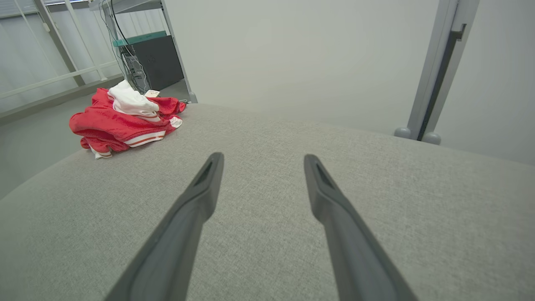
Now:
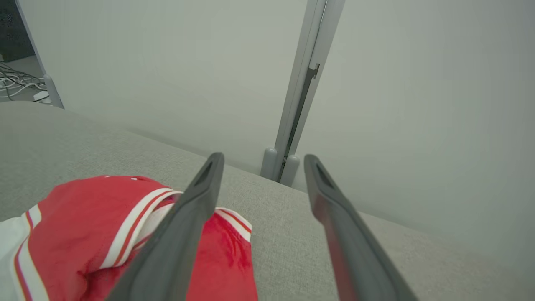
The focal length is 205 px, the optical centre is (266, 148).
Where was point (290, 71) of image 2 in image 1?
[429, 39]
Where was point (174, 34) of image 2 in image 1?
[302, 33]
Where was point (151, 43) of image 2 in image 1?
[281, 46]
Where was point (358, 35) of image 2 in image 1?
out of view
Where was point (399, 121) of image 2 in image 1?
out of view
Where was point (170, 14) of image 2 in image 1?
[300, 16]
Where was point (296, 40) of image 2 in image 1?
[436, 5]
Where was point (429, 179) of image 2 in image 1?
out of view
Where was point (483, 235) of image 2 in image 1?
out of view
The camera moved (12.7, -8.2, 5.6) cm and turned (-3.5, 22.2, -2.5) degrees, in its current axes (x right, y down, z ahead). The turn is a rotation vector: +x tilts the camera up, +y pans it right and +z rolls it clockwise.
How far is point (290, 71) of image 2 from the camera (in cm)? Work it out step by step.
Match in image 1: (429, 39)
Lens distortion: too large to triangulate
Depth by eye ≈ 47.7 cm
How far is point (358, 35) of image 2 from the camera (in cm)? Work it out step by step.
Match in image 1: out of view, so can't triangulate
Depth by eye ≈ 39.8 cm
